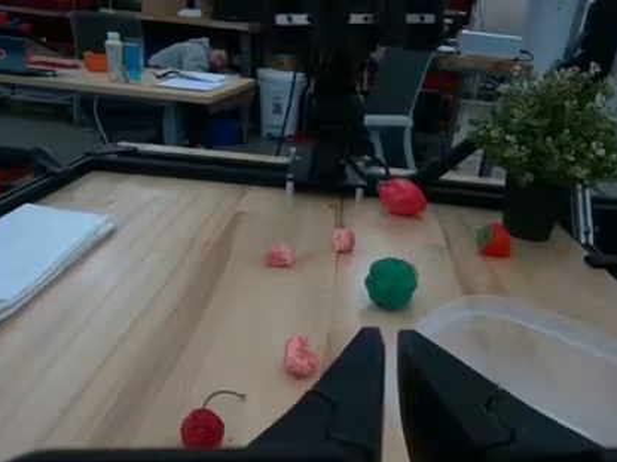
claw alignment to the stemmed red cherry at column 202, row 425 (centimeters; use signs: + is left and down) = [9.9, 13.5]
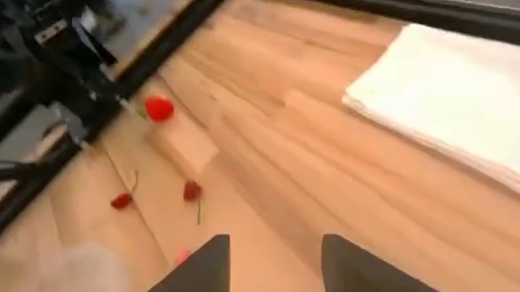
claw alignment to the folded white cloth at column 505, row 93 (centimeters; count left and down as positive) = [-20.2, -1.6]
